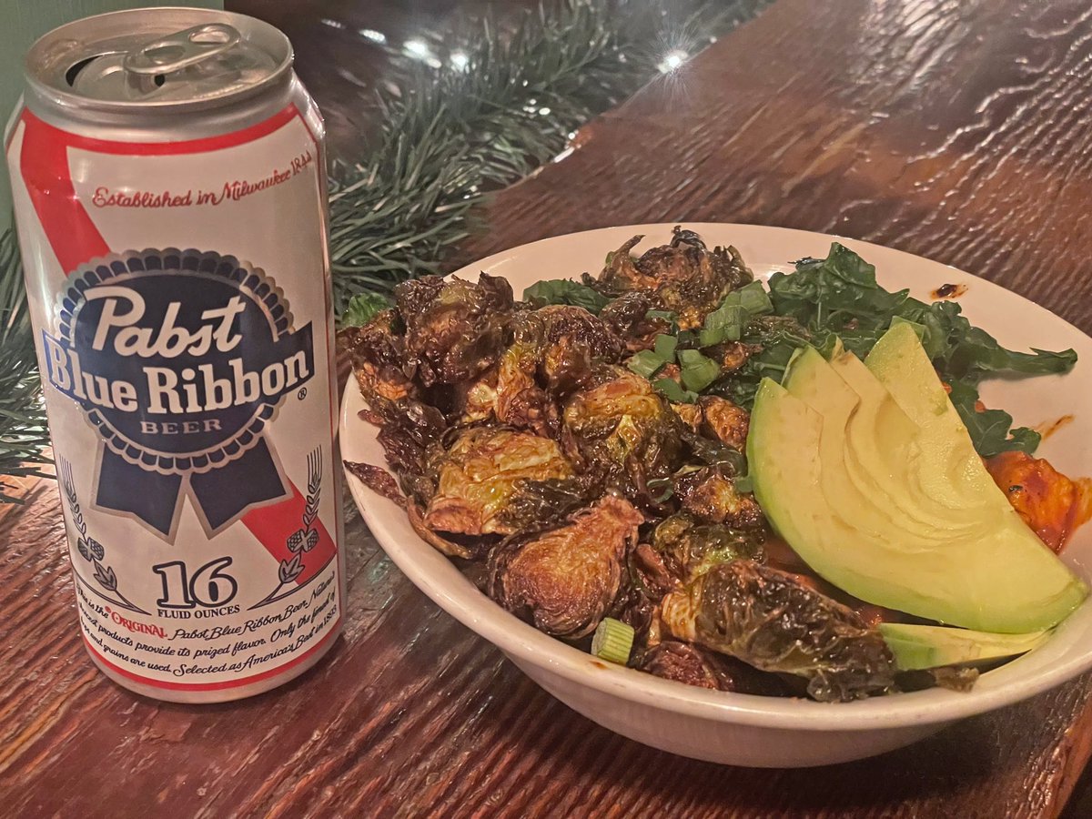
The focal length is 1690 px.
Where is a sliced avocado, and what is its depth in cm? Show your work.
Pixel: (861, 452)
Opposite edges: (808, 348), (917, 537)
Span in the image = sqrt((917 - 808)^2 + (537 - 348)^2) = 218 px
True span ≈ 5.2 cm
Depth = focal length * true span / span in the image = 1690 * 5.2 / 218 = 40.3 cm
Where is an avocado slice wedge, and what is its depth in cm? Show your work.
Pixel: (951, 644)
Opposite edges: (888, 644), (1041, 644)
Span in the image = 1041 - 888 = 153 px
True span ≈ 3.3 cm
Depth = focal length * true span / span in the image = 1690 * 3.3 / 153 = 36.5 cm
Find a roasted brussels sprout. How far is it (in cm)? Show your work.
Pixel: (781, 630)
Opposite edges: (676, 591), (894, 672)
Span in the image = sqrt((894 - 676)^2 + (672 - 591)^2) = 233 px
True span ≈ 5.0 cm
Depth = focal length * true span / span in the image = 1690 * 5.0 / 233 = 36.3 cm
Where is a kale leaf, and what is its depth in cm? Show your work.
Pixel: (866, 321)
Opposite edges: (771, 298), (1066, 370)
Span in the image = sqrt((1066 - 771)^2 + (370 - 298)^2) = 304 px
True span ≈ 8.4 cm
Depth = focal length * true span / span in the image = 1690 * 8.4 / 304 = 46.7 cm
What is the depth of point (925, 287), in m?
0.496
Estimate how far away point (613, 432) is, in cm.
41.2
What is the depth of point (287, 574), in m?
0.386
